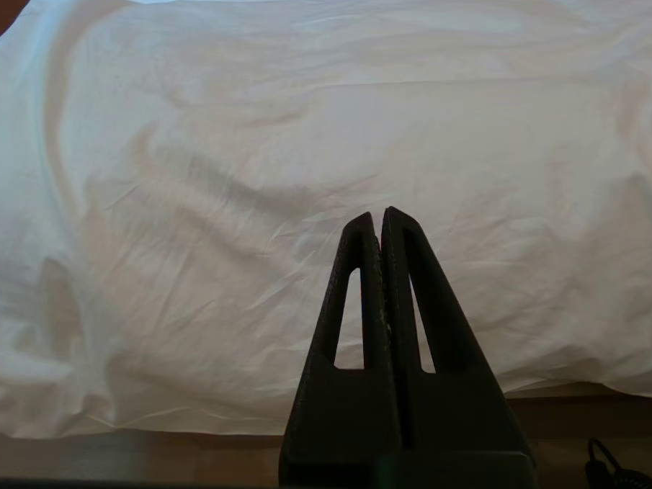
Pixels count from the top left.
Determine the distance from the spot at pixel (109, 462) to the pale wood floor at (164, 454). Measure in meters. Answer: About 0.094 m.
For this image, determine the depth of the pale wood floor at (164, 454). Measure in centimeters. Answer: About 79.7 cm.
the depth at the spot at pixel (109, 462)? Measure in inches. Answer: About 31.4 in.
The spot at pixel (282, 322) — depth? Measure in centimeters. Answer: About 36.8 cm.
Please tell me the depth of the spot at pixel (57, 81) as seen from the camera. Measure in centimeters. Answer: About 42.8 cm.
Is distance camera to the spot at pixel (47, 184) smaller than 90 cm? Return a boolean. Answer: True
